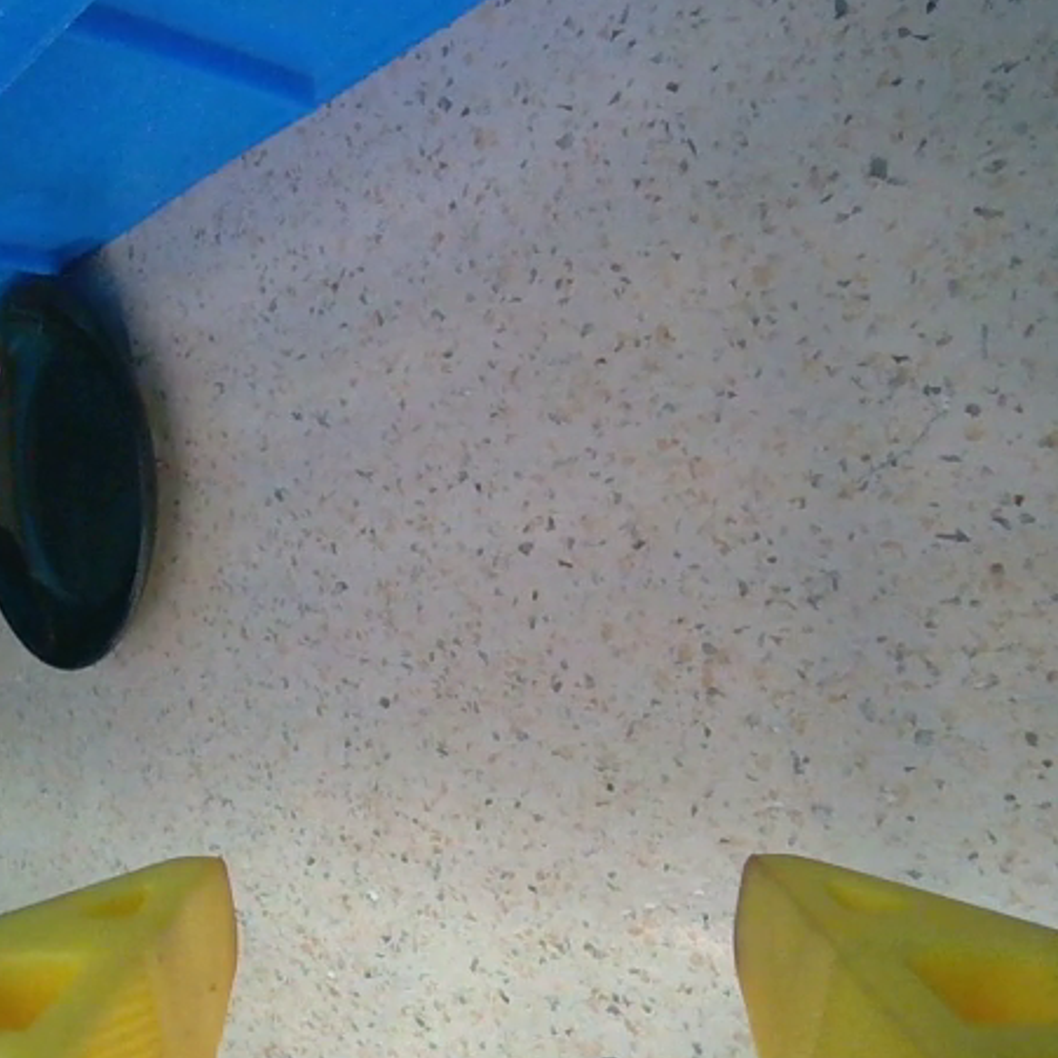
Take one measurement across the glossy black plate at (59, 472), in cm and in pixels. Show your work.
Real size ≈ 14.9 cm
Edge pixels: (59, 277), (59, 669)
Size in the image = 669 - 277 = 392 px
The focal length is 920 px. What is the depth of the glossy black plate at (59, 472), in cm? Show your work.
Distance = focal length * real size / size in the image = 920 * 14.9 / 392 = 35.0 cm
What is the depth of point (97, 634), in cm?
34.3
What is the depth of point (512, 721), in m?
0.24
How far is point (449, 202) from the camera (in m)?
0.23
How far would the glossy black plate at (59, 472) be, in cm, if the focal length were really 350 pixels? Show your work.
Distance = focal length * real size / size in the image = 350 * 14.9 / 392 = 13.3 cm
